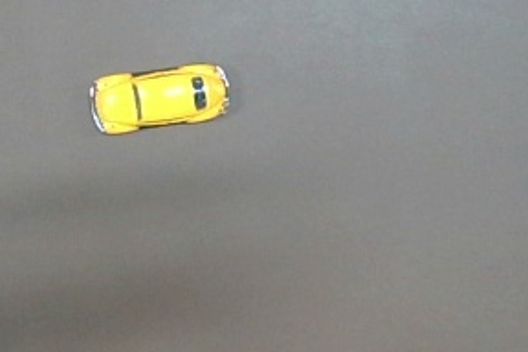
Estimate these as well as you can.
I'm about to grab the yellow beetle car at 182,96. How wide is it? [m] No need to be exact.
I'd put it at 0.04 meters.
